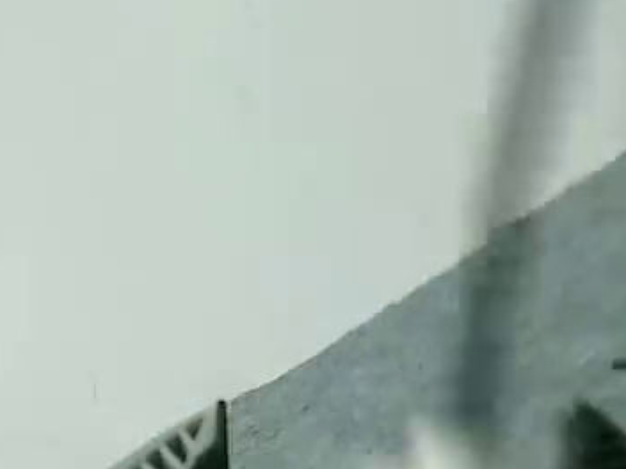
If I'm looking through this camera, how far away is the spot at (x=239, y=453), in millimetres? About 449 mm
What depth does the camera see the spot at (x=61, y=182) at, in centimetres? About 42.2 cm
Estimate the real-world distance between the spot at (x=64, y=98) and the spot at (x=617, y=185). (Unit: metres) About 0.294 m
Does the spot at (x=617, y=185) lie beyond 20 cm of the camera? Yep
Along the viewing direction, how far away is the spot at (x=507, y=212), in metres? About 0.463 m
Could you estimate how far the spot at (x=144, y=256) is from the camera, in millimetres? About 442 mm
